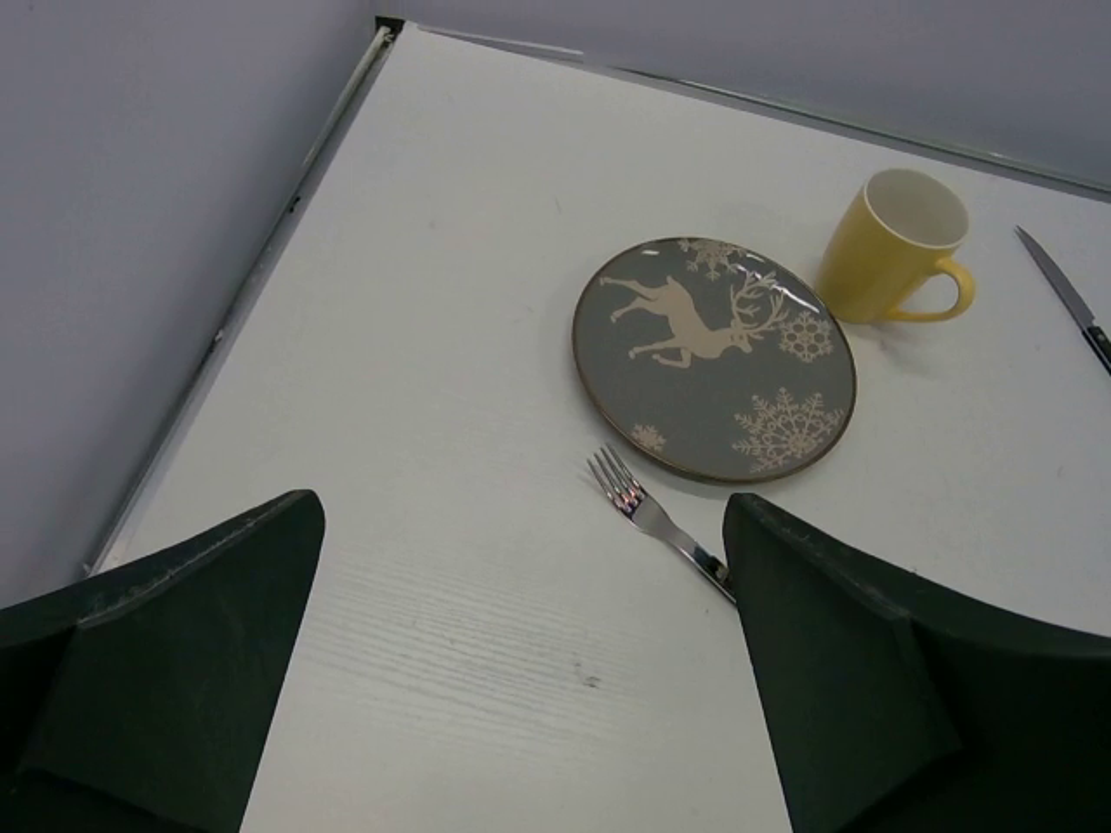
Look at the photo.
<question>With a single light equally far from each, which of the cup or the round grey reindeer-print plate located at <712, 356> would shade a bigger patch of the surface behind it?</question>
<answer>the round grey reindeer-print plate</answer>
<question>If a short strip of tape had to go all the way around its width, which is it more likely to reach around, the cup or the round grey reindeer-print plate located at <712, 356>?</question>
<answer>the cup</answer>
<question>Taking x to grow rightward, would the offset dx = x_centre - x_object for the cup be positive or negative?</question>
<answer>negative</answer>
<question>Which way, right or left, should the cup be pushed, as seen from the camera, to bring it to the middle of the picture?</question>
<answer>left</answer>
